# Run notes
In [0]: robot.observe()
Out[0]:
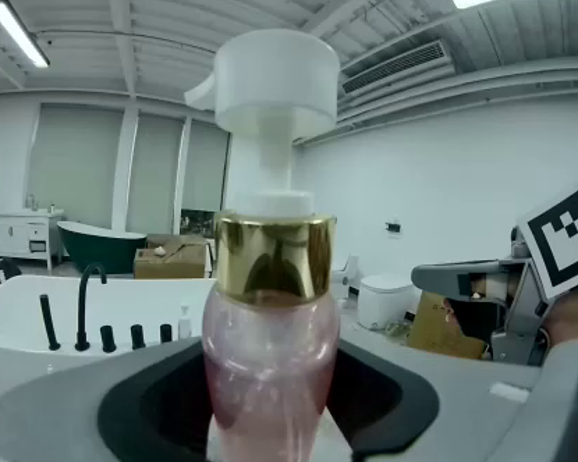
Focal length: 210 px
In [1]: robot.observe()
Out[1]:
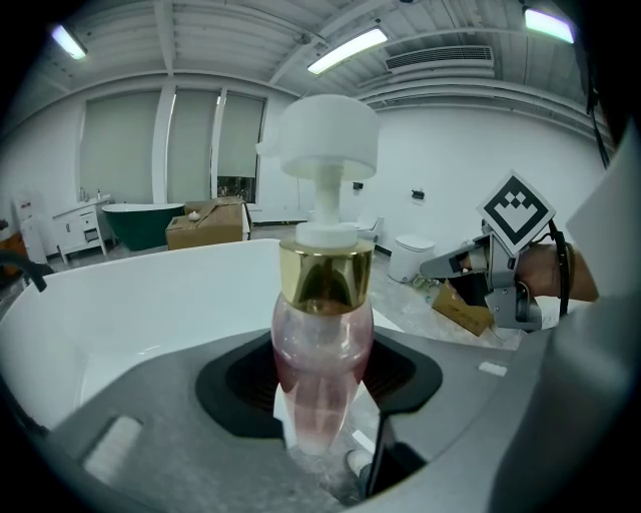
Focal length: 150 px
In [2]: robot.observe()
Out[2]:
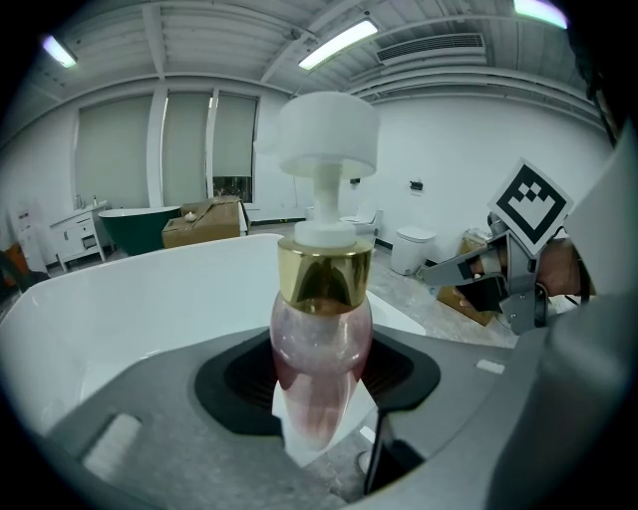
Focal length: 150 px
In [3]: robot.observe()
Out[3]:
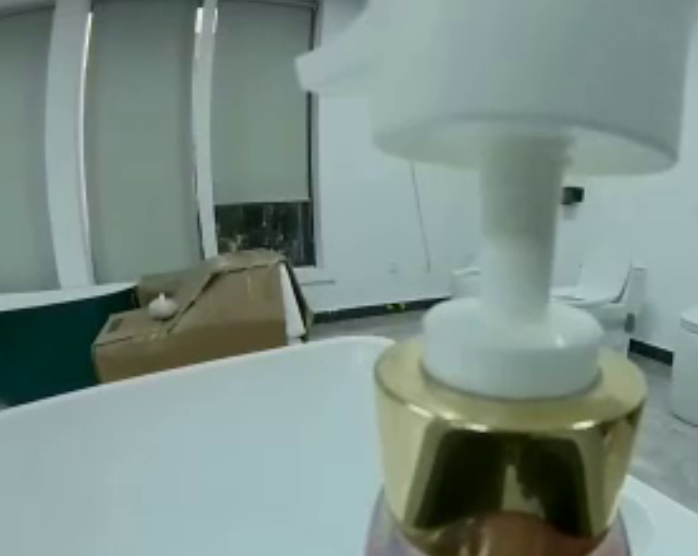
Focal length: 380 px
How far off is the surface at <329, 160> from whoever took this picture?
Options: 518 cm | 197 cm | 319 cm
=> 319 cm
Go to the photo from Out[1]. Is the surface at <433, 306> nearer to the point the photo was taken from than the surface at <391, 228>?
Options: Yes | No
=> Yes
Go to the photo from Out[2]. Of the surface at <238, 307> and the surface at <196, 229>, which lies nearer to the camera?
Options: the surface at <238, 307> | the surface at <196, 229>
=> the surface at <238, 307>
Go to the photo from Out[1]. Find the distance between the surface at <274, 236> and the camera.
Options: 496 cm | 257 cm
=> 257 cm
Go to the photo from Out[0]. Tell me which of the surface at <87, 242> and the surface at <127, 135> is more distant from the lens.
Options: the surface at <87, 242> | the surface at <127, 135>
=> the surface at <127, 135>
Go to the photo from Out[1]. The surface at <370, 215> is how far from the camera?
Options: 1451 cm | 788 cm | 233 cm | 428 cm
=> 233 cm
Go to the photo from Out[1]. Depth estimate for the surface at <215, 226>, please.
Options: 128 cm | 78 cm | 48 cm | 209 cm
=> 128 cm
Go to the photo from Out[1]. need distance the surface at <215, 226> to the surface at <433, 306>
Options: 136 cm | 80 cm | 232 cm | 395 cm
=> 232 cm
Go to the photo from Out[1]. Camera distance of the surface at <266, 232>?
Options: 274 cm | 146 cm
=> 274 cm
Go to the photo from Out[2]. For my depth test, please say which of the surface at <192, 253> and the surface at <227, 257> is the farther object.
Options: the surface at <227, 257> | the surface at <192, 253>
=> the surface at <227, 257>
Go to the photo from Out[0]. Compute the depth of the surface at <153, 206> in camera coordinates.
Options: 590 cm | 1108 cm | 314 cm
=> 314 cm
